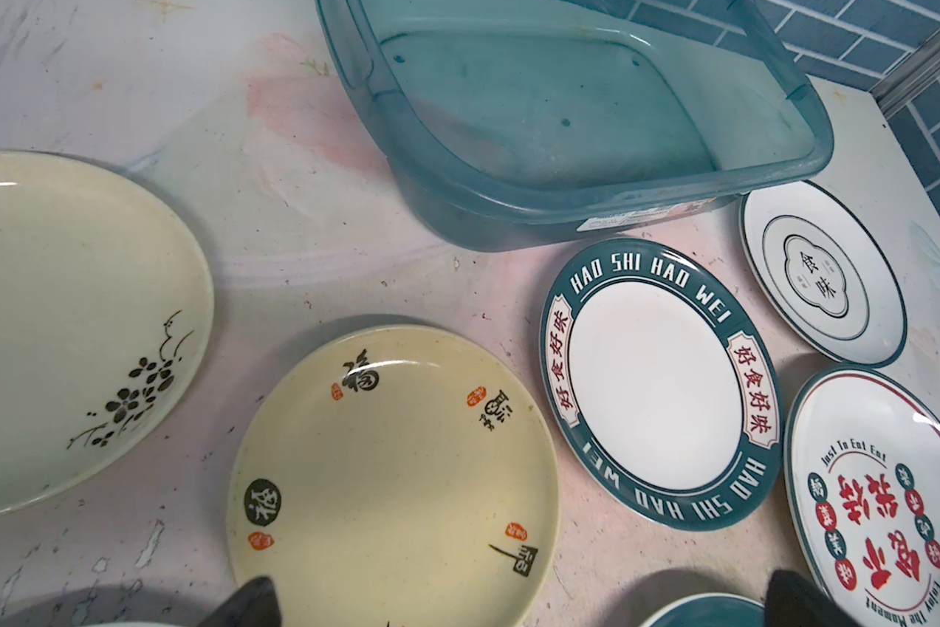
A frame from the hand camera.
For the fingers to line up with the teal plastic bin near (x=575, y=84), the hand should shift 1.8 inches to the right.
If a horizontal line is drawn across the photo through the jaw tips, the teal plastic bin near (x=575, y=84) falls above it.
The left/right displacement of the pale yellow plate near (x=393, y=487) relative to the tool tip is 2.5 inches to the left.
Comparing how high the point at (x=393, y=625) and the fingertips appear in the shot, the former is lower.
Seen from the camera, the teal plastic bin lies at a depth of 16.8 inches.
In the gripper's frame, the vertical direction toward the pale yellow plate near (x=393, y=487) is down.
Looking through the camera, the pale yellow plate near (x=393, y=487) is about 9.5 inches away.
